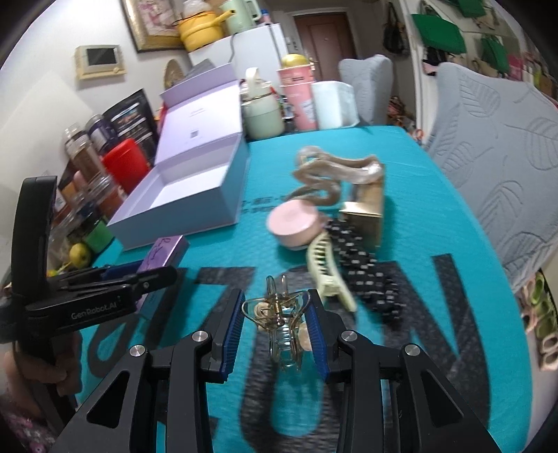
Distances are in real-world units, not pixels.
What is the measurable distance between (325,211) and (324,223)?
35 mm

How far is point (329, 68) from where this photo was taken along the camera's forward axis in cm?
275.5

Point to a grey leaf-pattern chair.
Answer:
[495,146]

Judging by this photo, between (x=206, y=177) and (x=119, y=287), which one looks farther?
(x=206, y=177)

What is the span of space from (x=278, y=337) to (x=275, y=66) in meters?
1.172

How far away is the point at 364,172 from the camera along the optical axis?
0.188m

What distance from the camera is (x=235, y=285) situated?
0.672 ft

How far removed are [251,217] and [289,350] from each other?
0.197m

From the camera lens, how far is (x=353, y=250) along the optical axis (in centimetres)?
16.1

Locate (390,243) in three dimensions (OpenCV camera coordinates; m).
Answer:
(0.115, 0.005, 0.192)

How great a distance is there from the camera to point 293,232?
189mm

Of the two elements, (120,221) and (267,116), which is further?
(267,116)

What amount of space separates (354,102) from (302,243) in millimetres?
353

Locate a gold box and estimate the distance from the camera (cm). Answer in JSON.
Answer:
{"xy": [367, 212], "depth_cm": 16.9}

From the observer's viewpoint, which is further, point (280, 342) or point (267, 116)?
point (267, 116)

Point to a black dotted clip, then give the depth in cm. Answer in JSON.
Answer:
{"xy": [367, 272], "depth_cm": 15.4}

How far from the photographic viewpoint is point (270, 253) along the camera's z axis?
224mm

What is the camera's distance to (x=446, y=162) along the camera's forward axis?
0.307 m

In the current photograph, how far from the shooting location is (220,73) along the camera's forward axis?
0.428 metres

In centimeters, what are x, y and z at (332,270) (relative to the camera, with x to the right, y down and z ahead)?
(4.6, 2.6, 16.7)

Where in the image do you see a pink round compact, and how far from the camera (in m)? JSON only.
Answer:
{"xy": [294, 222], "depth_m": 0.197}

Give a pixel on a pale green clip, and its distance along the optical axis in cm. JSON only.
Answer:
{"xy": [325, 272], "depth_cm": 17.1}
